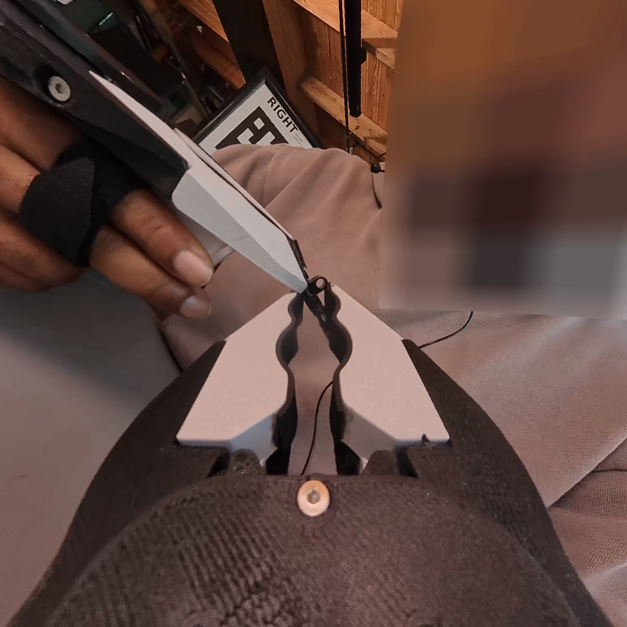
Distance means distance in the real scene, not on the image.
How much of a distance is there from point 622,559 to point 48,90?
327 millimetres

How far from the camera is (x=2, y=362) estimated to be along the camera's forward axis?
0.428 ft

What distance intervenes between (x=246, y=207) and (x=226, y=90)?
6.435 metres

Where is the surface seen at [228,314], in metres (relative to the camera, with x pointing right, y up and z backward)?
(-0.085, 0.000, -0.273)

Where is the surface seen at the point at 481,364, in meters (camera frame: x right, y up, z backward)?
(0.134, -0.041, -0.215)

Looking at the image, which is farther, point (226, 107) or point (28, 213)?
point (226, 107)

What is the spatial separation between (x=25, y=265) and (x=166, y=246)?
0.060m

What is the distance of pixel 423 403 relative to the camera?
0.238 feet

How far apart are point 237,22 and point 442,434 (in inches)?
197.57

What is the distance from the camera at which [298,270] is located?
0.405ft

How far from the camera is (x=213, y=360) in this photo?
0.086m

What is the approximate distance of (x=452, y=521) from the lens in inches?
1.85

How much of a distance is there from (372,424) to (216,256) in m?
0.123

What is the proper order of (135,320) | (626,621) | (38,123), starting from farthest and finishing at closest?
(135,320)
(626,621)
(38,123)

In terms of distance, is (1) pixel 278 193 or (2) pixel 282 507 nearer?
(2) pixel 282 507

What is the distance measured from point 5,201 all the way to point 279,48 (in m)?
4.853

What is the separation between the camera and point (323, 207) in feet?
0.975

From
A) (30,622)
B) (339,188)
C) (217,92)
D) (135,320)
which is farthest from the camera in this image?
(217,92)

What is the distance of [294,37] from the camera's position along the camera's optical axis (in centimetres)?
360.2

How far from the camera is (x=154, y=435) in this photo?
2.55 inches

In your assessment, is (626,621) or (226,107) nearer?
(626,621)

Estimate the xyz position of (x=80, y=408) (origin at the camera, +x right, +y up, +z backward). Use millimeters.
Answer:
(-123, -50, -144)

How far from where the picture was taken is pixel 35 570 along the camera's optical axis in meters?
0.090
